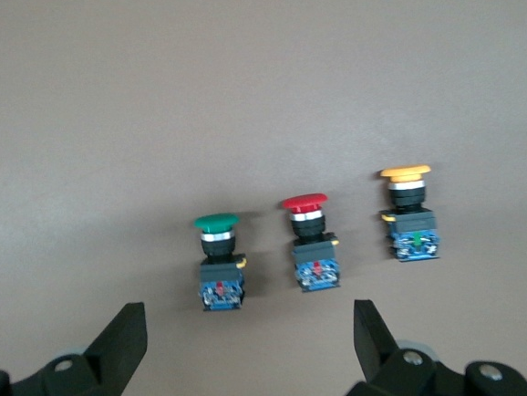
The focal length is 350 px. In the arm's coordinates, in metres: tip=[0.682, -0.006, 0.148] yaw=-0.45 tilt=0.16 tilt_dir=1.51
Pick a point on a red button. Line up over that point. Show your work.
Red button: at (305, 203)
Where the gripper would land: (269, 249)
Offset right in the picture ≈ 0.032 m
Offset up in the picture ≈ 0.042 m
Picture right, in the arm's axes = (cos(yaw), sin(yaw)) = (cos(-0.45), sin(-0.45)) = (0.900, -0.435)
Picture up, in the arm's axes = (-sin(yaw), cos(yaw)) = (0.435, 0.900)
Move = offset right · picture right + offset up · picture up = 0.032 · (0.900, -0.435) + 0.042 · (0.435, 0.900) = (0.047, 0.024) m
Target = tip + move = (0.682, -0.006) + (0.047, 0.024) = (0.729, 0.018) m
Length of the move = √(0.047² + 0.024²) = 0.053 m
Lined up before moving (within 0.02 m)? 0.053 ≥ 0.02, so no
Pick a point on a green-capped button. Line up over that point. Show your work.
Green-capped button: at (219, 223)
Where the gripper would land: (269, 249)
Offset right in the picture ≈ -0.039 m
Offset up in the picture ≈ 0.027 m
Picture right, in the arm's axes = (cos(yaw), sin(yaw)) = (cos(-0.45), sin(-0.45)) = (0.900, -0.435)
Picture up, in the arm's axes = (-sin(yaw), cos(yaw)) = (0.435, 0.900)
Move = offset right · picture right + offset up · picture up = -0.039 · (0.900, -0.435) + 0.027 · (0.435, 0.900) = (-0.023, 0.041) m
Target = tip + move = (0.682, -0.006) + (-0.023, 0.041) = (0.659, 0.035) m
Length of the move = √((-0.023)² + 0.041²) = 0.047 m
Lined up before moving (within 0.02 m)? 0.047 ≥ 0.02, so no
